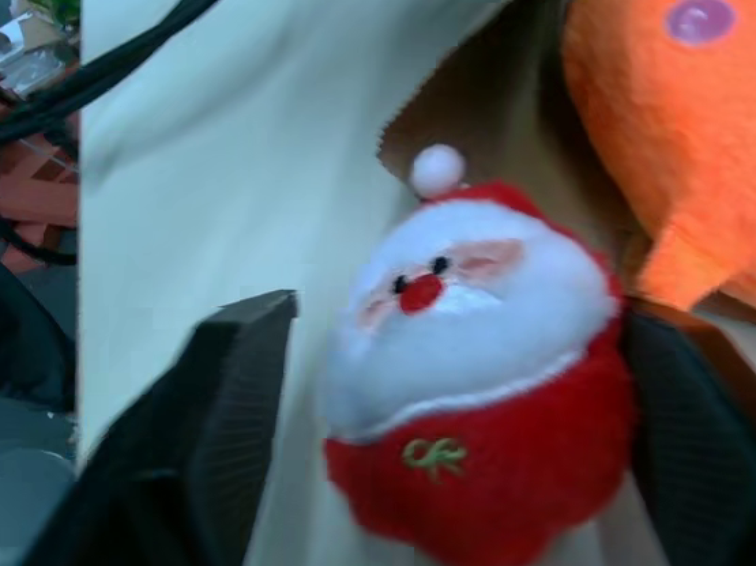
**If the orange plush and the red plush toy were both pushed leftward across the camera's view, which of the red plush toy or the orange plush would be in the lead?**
the red plush toy

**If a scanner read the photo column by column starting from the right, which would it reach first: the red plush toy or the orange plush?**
the orange plush

